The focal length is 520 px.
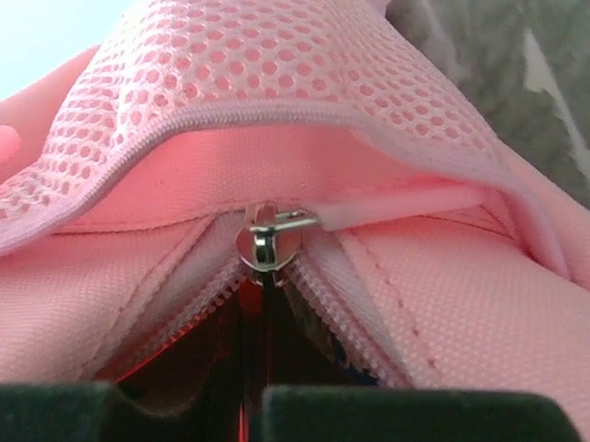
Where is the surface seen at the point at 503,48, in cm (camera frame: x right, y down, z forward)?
(7.5, -6.2, 19.1)

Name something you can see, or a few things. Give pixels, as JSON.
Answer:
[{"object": "metal zip slider", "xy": [270, 240]}, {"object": "mesh pocket", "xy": [262, 53]}]

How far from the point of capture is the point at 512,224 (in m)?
0.112

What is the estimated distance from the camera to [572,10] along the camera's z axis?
167 mm

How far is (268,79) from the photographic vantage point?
0.095 metres

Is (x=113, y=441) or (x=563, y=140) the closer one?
(x=113, y=441)

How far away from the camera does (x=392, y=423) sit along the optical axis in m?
0.032

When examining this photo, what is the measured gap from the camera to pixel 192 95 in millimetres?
93

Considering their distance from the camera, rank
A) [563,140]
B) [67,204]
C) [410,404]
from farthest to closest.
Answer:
[563,140], [67,204], [410,404]

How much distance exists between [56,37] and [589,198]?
497mm

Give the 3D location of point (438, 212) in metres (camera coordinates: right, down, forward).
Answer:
(0.029, -0.002, 0.108)

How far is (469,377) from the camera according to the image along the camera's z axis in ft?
0.269

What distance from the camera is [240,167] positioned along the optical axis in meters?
0.105

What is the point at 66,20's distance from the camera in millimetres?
484

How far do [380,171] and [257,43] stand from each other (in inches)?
1.40

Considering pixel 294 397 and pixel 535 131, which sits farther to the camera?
pixel 535 131

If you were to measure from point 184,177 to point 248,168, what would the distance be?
0.043ft

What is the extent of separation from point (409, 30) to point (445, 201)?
5.95 inches
